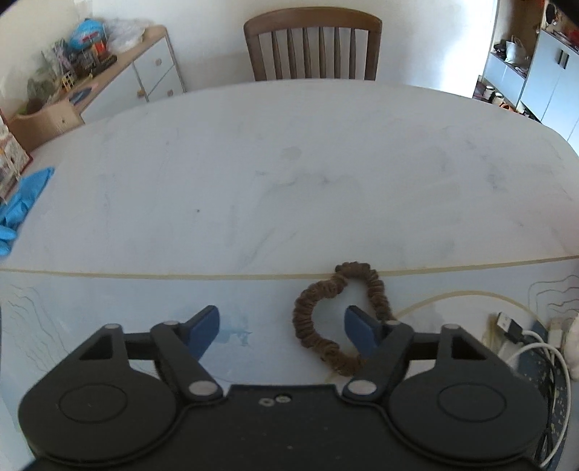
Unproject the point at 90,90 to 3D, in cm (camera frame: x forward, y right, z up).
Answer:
(41.2, -44.0, 35.4)

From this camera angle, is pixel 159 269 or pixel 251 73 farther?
pixel 251 73

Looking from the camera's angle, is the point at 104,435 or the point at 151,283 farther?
the point at 151,283

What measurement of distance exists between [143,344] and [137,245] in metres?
0.14

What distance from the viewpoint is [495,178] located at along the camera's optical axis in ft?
0.69

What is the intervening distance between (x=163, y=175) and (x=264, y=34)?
70.1 cm

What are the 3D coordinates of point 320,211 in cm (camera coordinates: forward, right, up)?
(20.4, 2.7, 2.7)

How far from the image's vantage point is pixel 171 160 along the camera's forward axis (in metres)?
0.25

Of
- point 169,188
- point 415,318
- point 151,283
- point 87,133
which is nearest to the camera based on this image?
point 415,318

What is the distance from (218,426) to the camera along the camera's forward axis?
0.05 m

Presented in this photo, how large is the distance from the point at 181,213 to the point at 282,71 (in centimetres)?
77.9

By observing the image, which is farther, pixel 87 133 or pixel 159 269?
pixel 87 133

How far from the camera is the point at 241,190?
22.1cm

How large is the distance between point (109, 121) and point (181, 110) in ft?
0.52

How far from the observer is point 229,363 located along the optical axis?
0.502 ft

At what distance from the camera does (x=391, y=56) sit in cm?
73.9

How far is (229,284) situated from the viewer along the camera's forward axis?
18.0 centimetres

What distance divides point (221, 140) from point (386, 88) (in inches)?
8.88

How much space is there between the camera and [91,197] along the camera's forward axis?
245 millimetres

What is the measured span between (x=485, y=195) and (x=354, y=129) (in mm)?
147

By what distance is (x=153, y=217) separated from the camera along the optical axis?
0.710 ft

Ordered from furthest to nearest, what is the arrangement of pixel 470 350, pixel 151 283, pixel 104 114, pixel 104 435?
1. pixel 104 114
2. pixel 151 283
3. pixel 470 350
4. pixel 104 435

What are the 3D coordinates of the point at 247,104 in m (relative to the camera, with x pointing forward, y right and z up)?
(0.292, -0.045, 0.171)
